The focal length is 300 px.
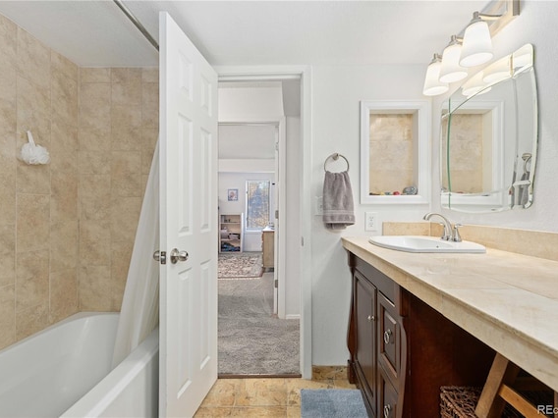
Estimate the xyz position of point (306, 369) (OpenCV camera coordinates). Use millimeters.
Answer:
(188, 1066, 2017)

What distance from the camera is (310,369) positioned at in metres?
2.02

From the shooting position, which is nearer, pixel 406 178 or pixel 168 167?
pixel 168 167

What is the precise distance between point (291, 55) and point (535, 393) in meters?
1.93

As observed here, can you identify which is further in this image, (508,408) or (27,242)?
(27,242)

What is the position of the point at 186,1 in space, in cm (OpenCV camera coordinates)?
(-43, -97, 143)

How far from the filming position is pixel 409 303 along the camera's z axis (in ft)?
3.47

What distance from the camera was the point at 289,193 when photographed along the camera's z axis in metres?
3.10

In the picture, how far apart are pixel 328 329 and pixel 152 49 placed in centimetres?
212

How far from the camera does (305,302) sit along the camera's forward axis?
203 centimetres

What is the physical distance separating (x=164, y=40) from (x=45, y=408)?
75.9 inches

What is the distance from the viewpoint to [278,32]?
65.0 inches

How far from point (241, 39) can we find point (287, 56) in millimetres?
330

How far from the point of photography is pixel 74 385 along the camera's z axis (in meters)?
1.78

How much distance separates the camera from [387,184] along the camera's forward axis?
2.09m

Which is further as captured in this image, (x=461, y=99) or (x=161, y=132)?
(x=461, y=99)

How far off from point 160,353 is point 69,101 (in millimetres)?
1723

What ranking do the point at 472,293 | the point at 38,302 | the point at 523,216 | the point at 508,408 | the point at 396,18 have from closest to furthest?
the point at 472,293
the point at 508,408
the point at 523,216
the point at 396,18
the point at 38,302

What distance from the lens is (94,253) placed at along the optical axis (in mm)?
2134

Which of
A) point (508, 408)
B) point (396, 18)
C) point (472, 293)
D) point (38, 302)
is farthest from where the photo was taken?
point (38, 302)

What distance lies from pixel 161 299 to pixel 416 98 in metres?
1.96

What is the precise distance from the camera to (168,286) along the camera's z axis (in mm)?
1395

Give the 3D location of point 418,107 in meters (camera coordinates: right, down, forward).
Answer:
(0.94, -0.68, 2.02)
